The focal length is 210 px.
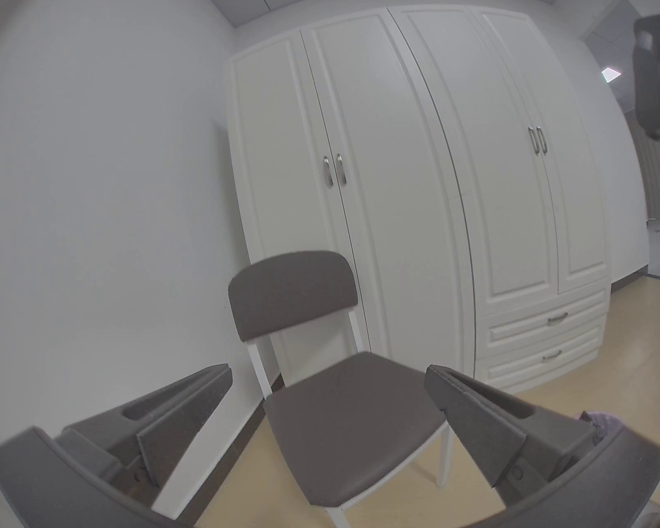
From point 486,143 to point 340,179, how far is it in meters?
0.542

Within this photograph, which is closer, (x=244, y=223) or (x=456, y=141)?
(x=456, y=141)

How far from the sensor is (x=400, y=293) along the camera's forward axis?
0.716 m

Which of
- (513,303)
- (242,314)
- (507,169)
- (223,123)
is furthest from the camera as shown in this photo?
(223,123)

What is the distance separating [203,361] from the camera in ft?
2.307

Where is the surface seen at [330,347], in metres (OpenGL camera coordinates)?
(0.000, -0.318, -0.787)

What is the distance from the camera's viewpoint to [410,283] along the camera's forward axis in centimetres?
70.5

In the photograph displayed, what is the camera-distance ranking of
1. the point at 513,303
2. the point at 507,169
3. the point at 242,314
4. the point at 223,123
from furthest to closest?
the point at 223,123
the point at 513,303
the point at 507,169
the point at 242,314

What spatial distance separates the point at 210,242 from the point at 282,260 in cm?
50.2

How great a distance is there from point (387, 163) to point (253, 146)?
0.508 m

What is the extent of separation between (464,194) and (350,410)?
722 mm

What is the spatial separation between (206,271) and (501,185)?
1188 millimetres

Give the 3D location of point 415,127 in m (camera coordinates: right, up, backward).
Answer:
(0.291, 0.465, -0.625)

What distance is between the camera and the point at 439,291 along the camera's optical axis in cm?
69.0

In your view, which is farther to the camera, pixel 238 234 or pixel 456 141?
pixel 238 234

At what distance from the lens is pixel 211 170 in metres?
0.948

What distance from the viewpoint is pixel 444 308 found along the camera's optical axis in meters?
0.693

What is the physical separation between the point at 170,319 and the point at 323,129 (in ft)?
2.783

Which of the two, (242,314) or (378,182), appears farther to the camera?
(378,182)

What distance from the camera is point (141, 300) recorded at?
1.685 feet

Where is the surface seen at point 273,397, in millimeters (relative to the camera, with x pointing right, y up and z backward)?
(-154, -367, -519)

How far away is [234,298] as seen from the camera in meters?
0.519

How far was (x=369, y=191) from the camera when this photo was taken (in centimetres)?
68.9
